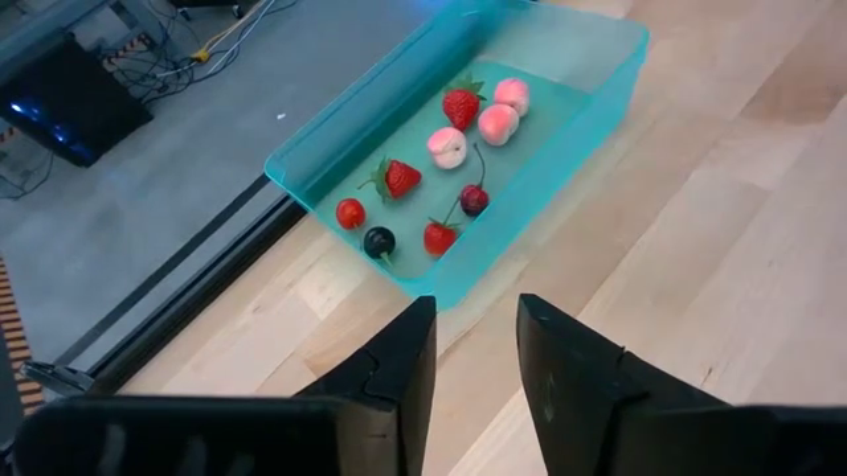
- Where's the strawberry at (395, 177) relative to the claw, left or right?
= left
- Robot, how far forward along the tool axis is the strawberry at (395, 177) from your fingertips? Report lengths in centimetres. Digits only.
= 25.0
